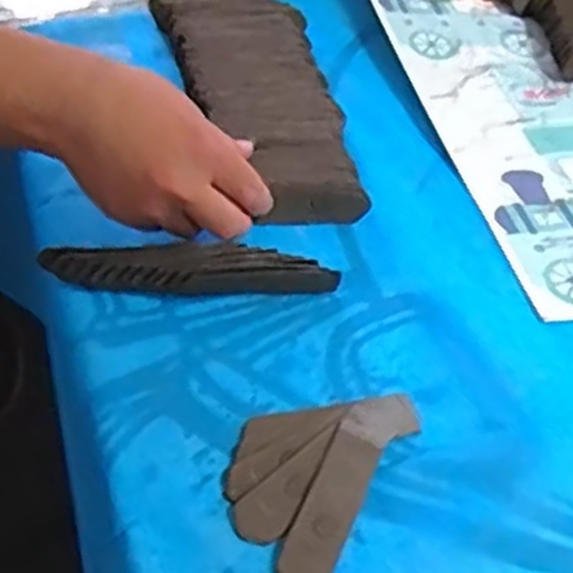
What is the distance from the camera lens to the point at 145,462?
1.489 feet

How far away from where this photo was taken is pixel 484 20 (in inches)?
29.99

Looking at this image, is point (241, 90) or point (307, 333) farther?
point (241, 90)

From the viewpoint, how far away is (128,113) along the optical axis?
19.56 inches

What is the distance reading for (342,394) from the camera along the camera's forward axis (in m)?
0.501

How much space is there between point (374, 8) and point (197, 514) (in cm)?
48.4

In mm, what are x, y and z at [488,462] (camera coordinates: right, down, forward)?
(104, 92, 475)

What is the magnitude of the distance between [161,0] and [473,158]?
0.300 m

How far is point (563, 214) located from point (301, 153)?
18.2 centimetres

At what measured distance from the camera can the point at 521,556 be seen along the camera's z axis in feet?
1.457

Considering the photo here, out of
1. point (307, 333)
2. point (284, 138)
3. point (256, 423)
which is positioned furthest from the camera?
point (284, 138)

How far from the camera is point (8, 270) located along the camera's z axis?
2.849ft

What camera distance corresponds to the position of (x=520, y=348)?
0.524m

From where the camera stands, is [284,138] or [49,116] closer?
[49,116]

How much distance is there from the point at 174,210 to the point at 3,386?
2.707ft

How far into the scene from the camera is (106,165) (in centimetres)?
50.6

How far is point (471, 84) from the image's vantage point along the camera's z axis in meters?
0.697

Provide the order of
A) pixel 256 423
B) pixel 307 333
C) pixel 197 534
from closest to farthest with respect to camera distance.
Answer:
pixel 197 534, pixel 256 423, pixel 307 333

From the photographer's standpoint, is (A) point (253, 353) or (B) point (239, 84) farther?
(B) point (239, 84)

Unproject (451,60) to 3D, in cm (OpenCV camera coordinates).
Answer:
(13.0, -18.2, 71.5)

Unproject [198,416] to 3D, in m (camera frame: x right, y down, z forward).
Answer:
(-0.049, 0.071, 0.479)

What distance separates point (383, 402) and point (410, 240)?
5.23 inches

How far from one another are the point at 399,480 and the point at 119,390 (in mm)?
159
